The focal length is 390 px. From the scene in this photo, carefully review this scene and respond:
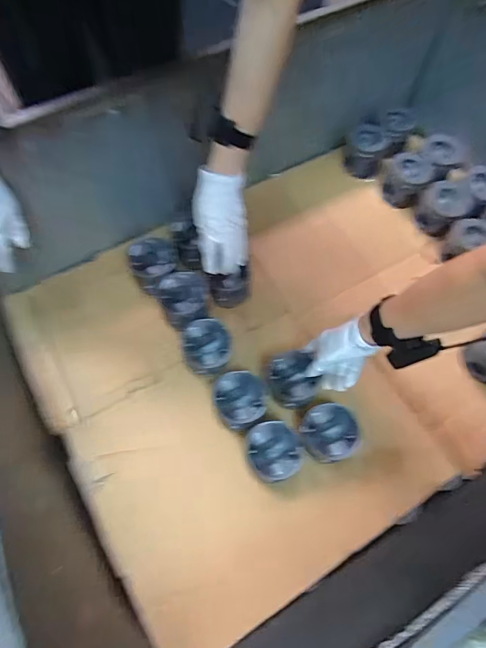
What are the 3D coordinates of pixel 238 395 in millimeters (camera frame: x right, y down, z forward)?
(-8, 123, 665)

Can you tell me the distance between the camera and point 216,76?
0.631 meters

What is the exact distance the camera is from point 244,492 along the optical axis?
624mm

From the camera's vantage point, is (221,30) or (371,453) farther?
(221,30)

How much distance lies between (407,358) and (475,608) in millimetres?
292

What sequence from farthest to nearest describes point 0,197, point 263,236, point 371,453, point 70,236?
point 263,236, point 70,236, point 371,453, point 0,197

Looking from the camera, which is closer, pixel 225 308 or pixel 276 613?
pixel 276 613

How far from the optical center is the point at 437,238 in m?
0.838

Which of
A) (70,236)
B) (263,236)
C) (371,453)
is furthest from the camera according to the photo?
(263,236)

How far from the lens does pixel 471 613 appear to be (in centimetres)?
31.6

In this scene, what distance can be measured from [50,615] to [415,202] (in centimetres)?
98.1

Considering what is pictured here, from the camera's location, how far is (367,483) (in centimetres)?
63.9

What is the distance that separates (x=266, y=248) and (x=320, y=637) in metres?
0.649

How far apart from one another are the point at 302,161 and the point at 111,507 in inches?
33.13

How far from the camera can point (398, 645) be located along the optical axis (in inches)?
12.06

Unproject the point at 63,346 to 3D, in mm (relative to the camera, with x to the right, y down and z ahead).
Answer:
(-337, 42, 727)

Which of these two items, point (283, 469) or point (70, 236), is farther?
point (70, 236)

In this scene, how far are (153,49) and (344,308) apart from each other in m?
0.638

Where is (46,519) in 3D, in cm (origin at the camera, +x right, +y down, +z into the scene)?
(-29.1, 29.0, 56.2)

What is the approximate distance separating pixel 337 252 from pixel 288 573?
61.4 centimetres

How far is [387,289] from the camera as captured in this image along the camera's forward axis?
0.806 meters

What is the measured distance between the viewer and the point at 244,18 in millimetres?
457

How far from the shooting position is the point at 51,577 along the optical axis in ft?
1.668
